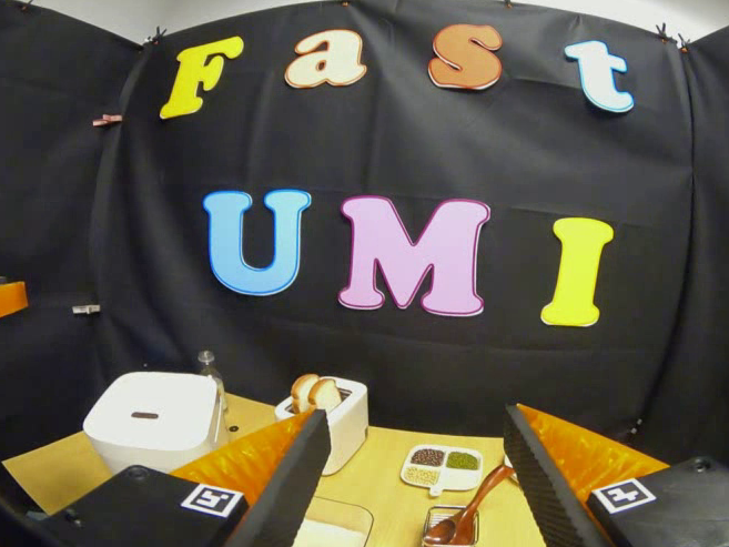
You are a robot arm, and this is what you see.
**Question:** ok so the point at (240, 374) and the point at (371, 438), which one is further away from the camera in this shot
**Answer:** the point at (240, 374)

**Question:** Depth reading at the point at (529, 59)?
**Answer:** ~74.1 centimetres

**Question:** What distance is the point at (462, 158) from the camera at?
**Answer:** ~81.4 centimetres

**Question:** Please tell me whether the point at (124, 129) or the point at (134, 390) is farther from the camera.
**Answer:** the point at (124, 129)

**Question:** What distance is the point at (398, 394) from the camera at?
**Answer:** ~90.8 centimetres

**Question:** Roughly how far is the point at (529, 59) from the point at (240, 374) in the actual scene?
**Answer:** ~135.2 centimetres

